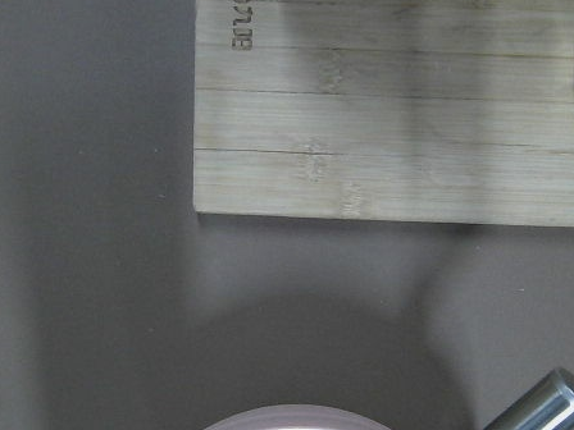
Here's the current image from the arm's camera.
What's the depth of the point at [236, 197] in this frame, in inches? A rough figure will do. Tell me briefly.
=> Measured from the camera, the point at [236, 197] is 12 in away.
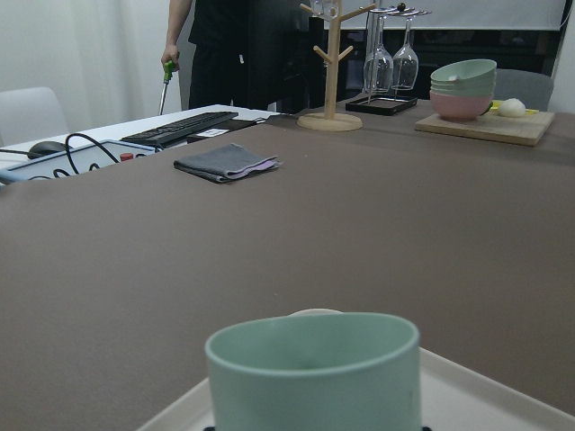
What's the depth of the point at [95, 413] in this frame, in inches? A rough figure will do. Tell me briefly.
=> Measured from the camera, the point at [95, 413] is 8 in away.
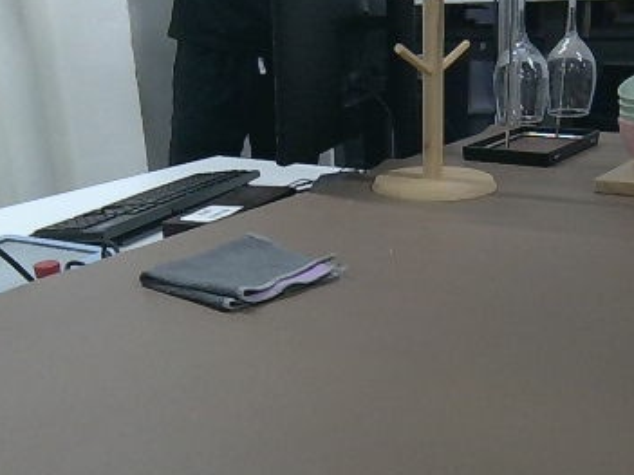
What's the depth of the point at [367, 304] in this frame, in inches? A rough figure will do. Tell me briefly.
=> Measured from the camera, the point at [367, 304] is 25 in away.
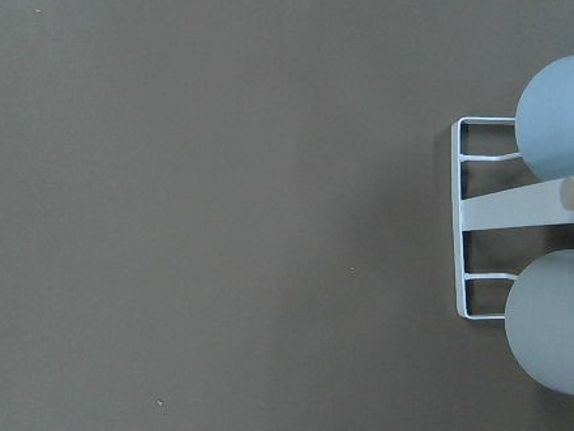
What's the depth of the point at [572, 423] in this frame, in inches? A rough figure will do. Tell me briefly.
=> Measured from the camera, the point at [572, 423] is 16 in away.
